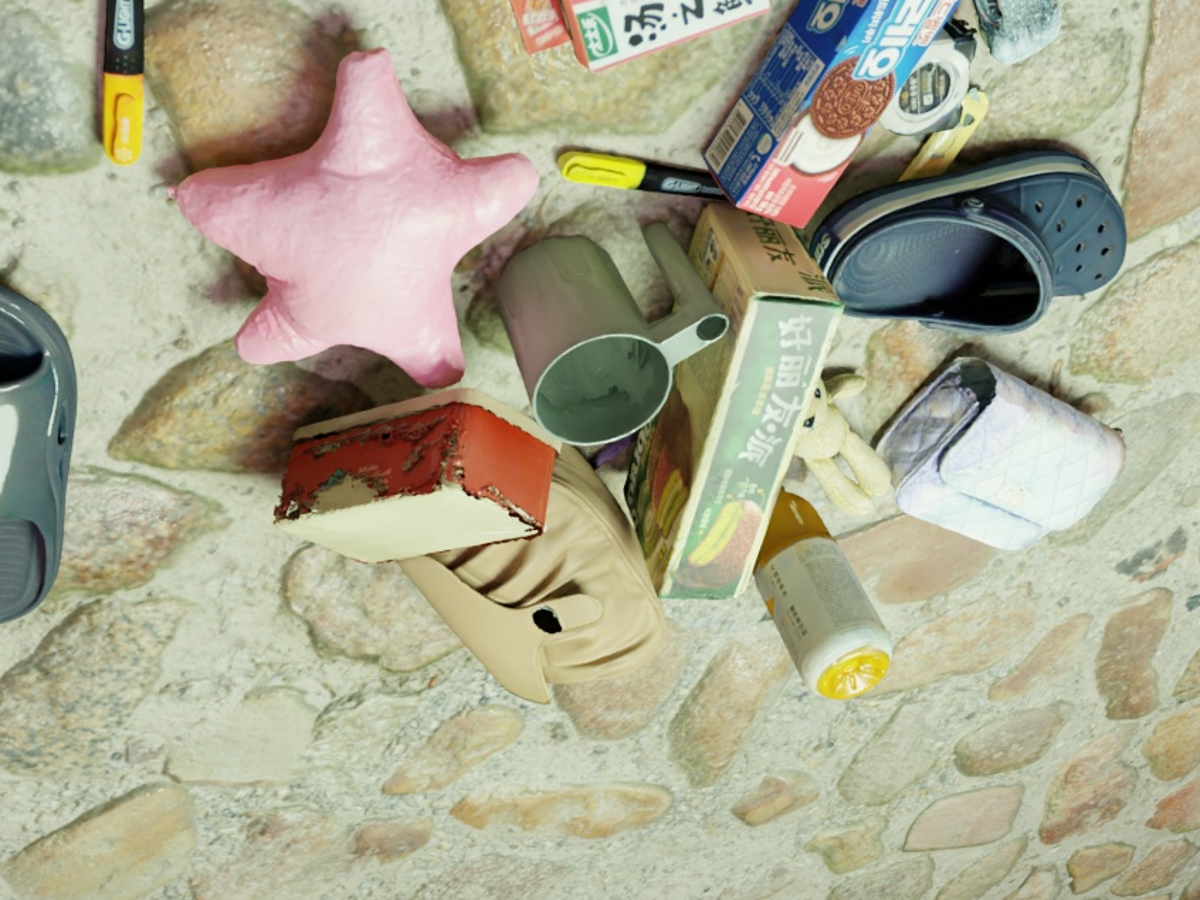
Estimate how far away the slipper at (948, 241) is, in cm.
85.0
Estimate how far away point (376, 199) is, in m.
0.651
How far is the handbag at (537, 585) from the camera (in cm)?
90.1
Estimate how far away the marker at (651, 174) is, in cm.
77.3
